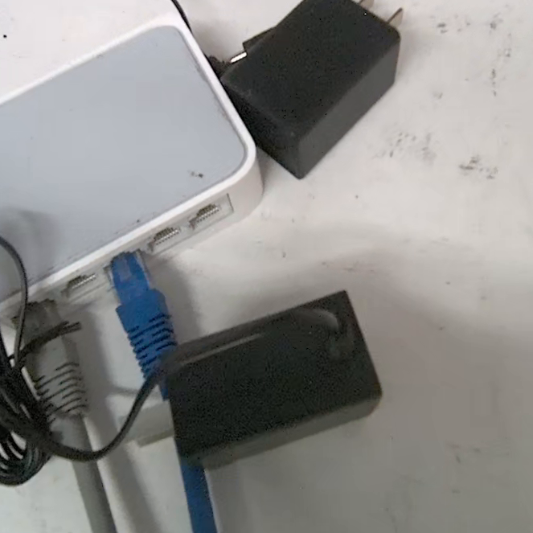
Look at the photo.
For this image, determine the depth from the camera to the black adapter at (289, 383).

12.6 centimeters

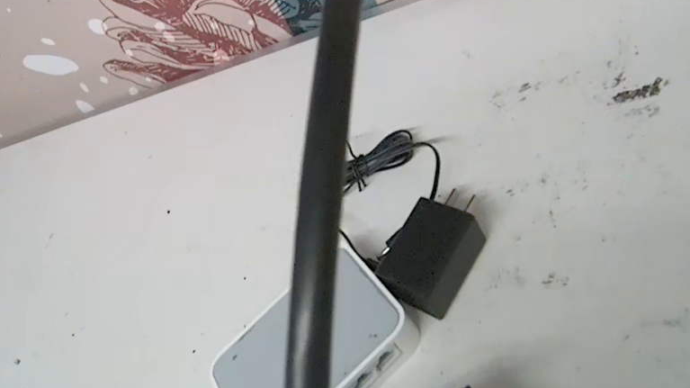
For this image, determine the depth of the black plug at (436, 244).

30.9 centimeters

